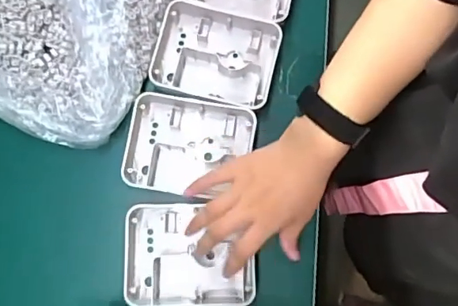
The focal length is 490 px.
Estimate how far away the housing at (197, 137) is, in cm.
52.2
